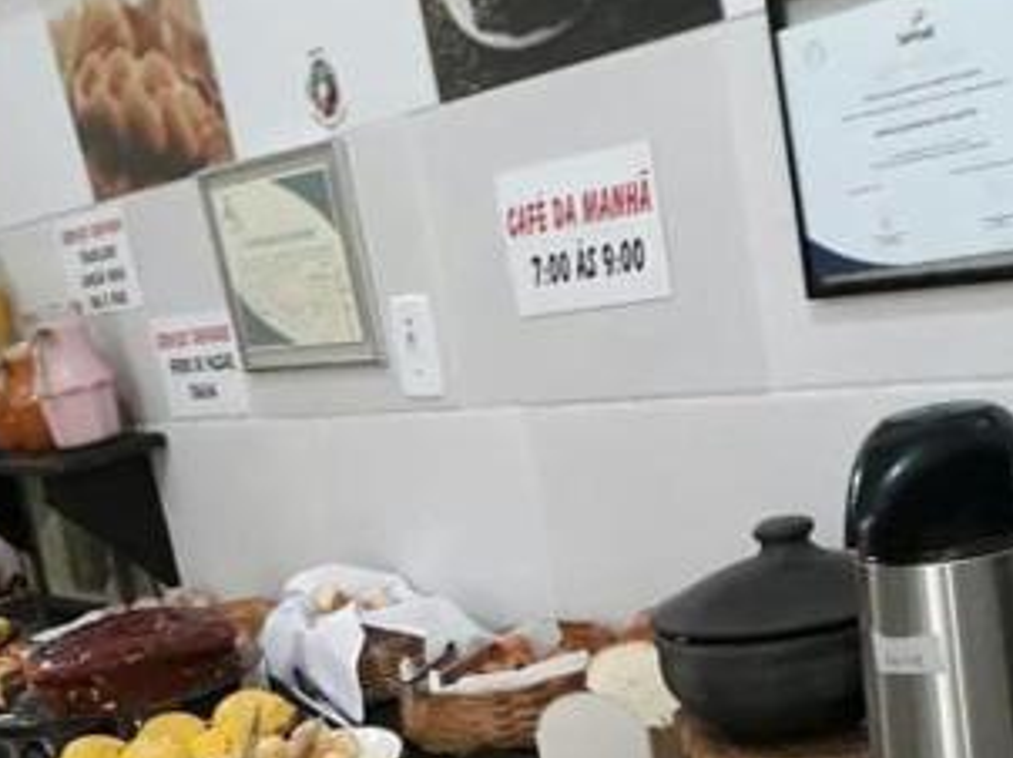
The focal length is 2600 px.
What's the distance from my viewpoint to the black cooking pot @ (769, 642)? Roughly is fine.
Somewhere near 2.0 m.
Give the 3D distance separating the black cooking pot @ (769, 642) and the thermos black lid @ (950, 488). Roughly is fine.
Close to 0.3 m.
